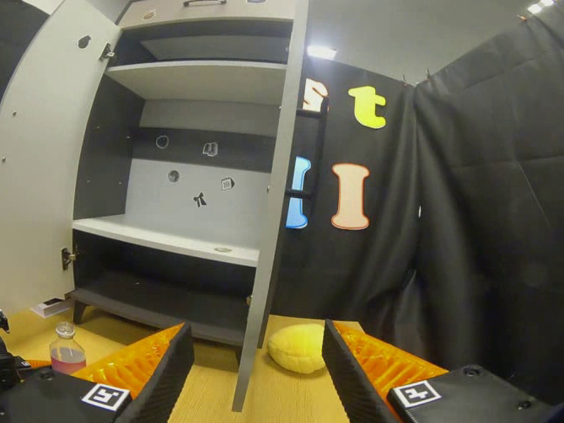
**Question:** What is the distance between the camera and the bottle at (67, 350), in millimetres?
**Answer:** 265 mm

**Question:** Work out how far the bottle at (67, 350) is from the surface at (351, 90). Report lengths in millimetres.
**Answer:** 1433 mm

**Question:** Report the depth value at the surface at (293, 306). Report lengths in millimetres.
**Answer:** 1101 mm

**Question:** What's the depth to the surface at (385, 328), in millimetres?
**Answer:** 1100 mm

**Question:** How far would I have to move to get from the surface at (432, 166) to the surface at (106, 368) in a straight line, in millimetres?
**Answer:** 1244 mm

